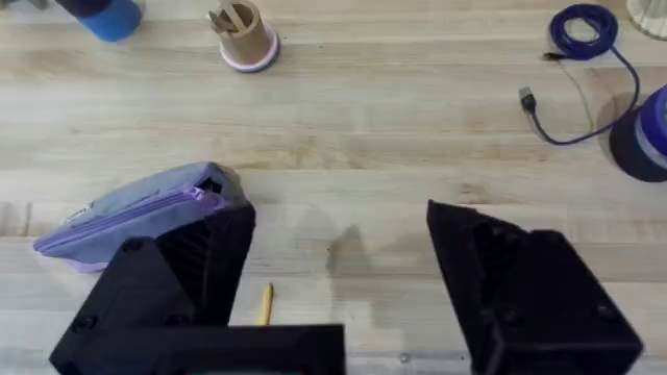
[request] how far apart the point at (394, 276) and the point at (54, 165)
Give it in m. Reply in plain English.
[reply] Measured point to point, the point at (394, 276) and the point at (54, 165) are 0.483 metres apart.
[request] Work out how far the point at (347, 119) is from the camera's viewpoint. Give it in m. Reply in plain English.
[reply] The point at (347, 119) appears at a camera distance of 0.510 metres.
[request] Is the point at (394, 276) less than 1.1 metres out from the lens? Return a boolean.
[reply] True
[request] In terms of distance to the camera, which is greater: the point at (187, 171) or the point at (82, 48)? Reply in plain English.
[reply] Of the point at (187, 171) and the point at (82, 48), the more remote from the camera is the point at (82, 48).
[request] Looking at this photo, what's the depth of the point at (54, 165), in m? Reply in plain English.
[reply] The depth of the point at (54, 165) is 0.524 metres.
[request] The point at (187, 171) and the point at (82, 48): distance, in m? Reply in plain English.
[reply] As the crow flies, the point at (187, 171) to the point at (82, 48) is 0.311 metres.
